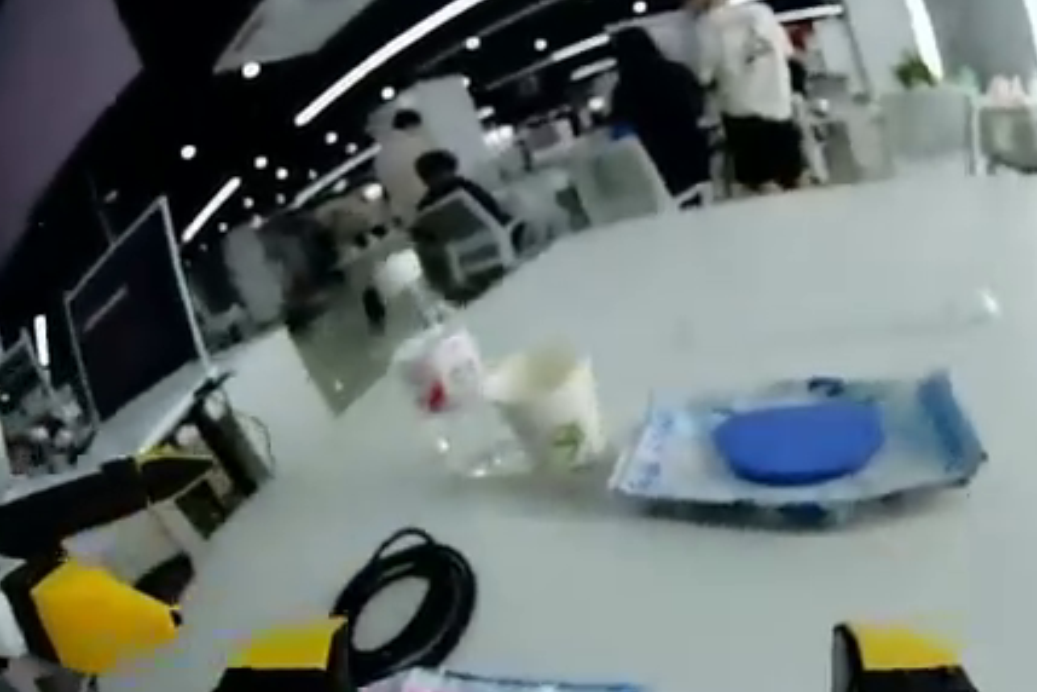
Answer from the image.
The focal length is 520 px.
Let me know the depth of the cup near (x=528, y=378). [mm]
The z-distance from the camera to the cup near (x=528, y=378) is 336 mm.
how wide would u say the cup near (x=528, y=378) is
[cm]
The span of the cup near (x=528, y=378) from edge to edge is 6 cm.
